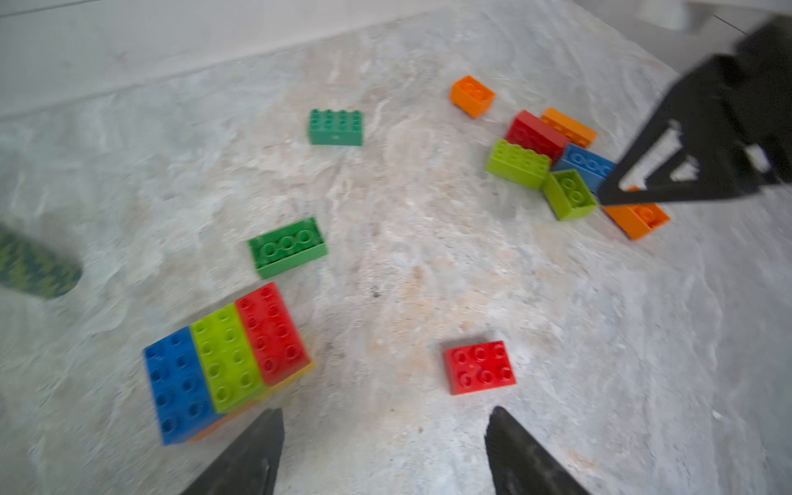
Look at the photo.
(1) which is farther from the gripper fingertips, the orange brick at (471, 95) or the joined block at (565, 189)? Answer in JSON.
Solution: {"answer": "orange brick"}
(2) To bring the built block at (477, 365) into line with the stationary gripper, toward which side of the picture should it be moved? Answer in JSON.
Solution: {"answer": "left"}
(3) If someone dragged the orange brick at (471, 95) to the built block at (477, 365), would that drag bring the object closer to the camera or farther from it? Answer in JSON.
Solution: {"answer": "closer"}
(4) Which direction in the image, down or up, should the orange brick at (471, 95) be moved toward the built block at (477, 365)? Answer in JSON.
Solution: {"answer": "down"}
